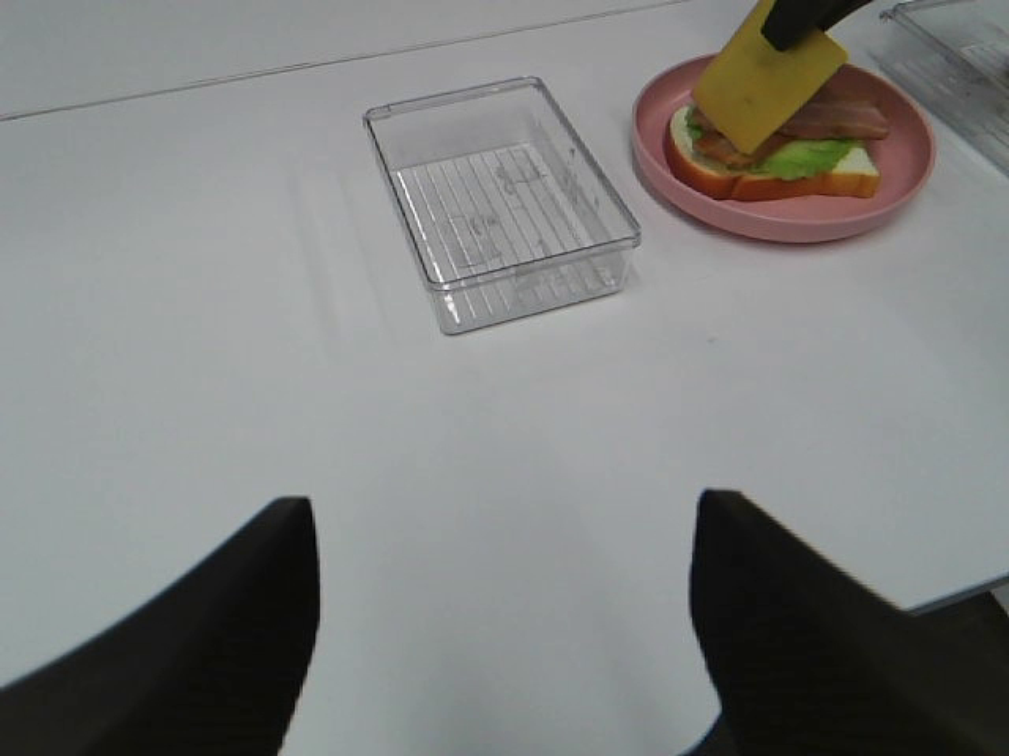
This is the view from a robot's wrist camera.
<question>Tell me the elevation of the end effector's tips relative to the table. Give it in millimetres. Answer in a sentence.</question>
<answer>I'd estimate 245 millimeters.</answer>
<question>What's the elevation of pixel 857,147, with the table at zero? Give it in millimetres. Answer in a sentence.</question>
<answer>It's 28 millimeters up.</answer>
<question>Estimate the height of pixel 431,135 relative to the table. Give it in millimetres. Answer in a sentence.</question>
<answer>Its height is 21 millimeters.</answer>
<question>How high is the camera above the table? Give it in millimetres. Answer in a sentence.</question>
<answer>The camera is at 357 millimeters.</answer>
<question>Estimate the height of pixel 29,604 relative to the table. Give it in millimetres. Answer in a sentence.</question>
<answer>It's 0 millimeters up.</answer>
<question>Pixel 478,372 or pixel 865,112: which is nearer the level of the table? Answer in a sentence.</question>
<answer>Pixel 478,372 is lower.</answer>
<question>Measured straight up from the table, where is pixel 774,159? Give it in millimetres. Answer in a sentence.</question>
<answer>It's 28 millimeters up.</answer>
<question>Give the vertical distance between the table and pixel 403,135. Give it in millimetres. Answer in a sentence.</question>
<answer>Its height is 25 millimeters.</answer>
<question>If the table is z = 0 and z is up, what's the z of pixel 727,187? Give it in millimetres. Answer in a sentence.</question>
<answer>Its height is 18 millimeters.</answer>
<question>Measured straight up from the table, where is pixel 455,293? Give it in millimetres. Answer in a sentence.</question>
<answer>Its height is 32 millimeters.</answer>
